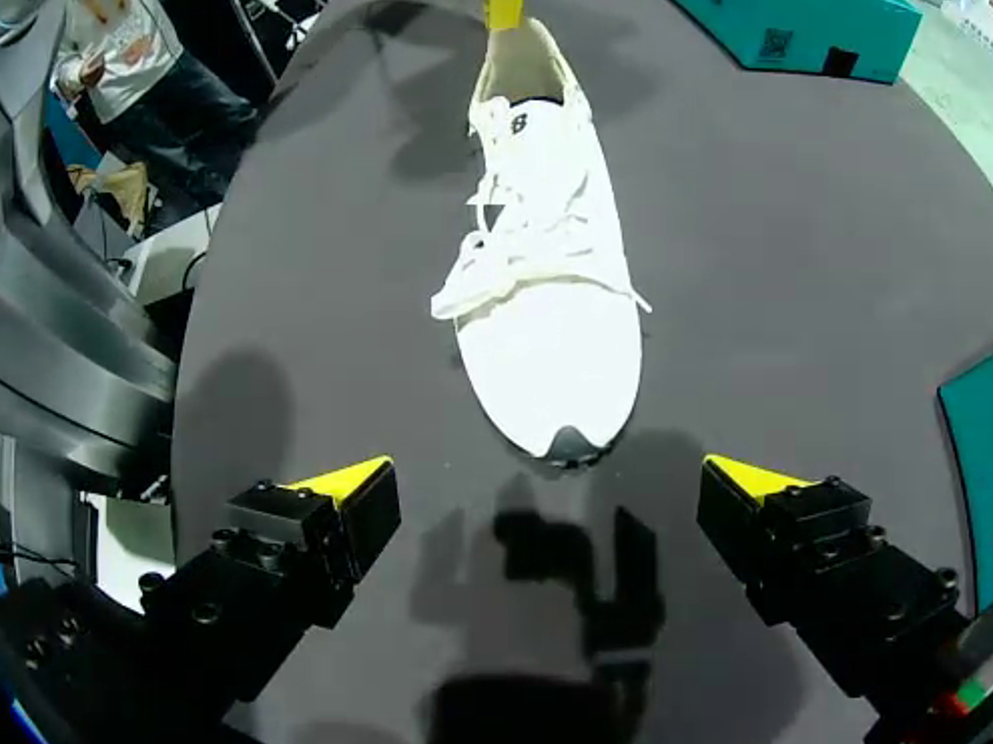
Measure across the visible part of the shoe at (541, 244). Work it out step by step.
Physical span: about 8.9 cm
Opposite edges: (451, 271), (618, 222)
Span in pixels = sqrt((618 - 451)^2 + (271 - 222)^2) = 174 px
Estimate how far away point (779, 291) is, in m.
0.270
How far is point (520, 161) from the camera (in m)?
0.224
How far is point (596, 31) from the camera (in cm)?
45.5
